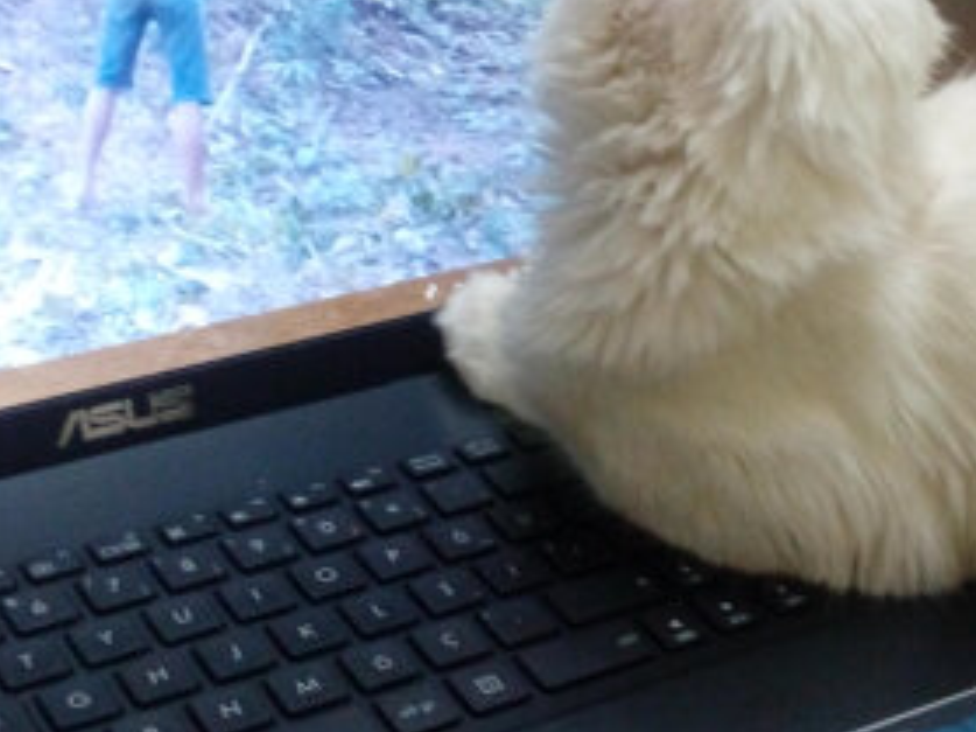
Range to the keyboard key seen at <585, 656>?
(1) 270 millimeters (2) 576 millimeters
2
